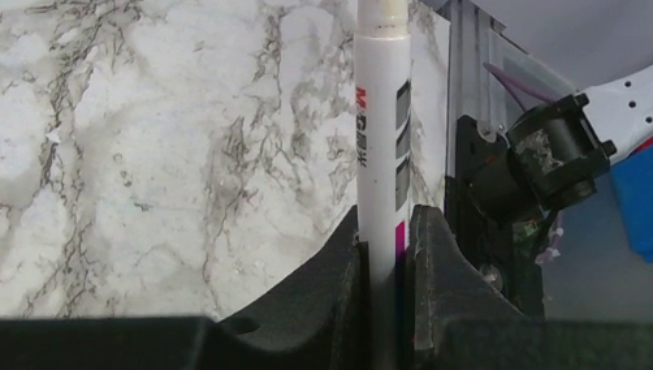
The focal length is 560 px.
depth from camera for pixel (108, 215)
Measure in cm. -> about 37 cm
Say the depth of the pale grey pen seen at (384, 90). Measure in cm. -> about 10 cm
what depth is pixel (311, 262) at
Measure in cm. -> about 11 cm
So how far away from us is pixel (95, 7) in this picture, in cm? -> about 43 cm
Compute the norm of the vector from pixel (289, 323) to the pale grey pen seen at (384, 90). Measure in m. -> about 0.04 m
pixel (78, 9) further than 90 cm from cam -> no
